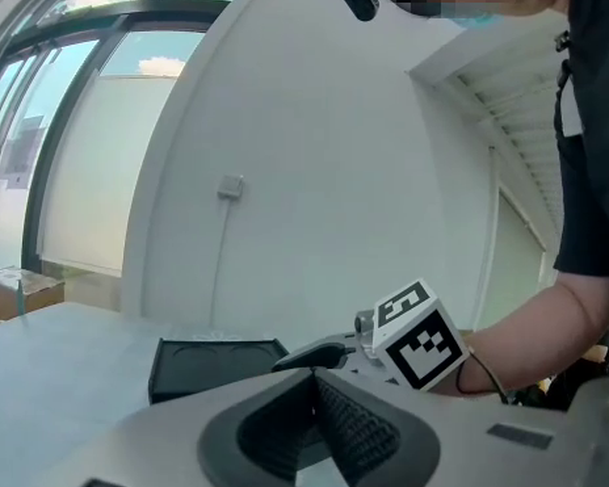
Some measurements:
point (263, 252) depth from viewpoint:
81 centimetres.
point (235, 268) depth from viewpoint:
78 centimetres.
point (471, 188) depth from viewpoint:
126 centimetres.
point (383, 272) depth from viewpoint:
99 centimetres.
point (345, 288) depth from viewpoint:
92 centimetres.
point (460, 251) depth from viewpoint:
121 centimetres.
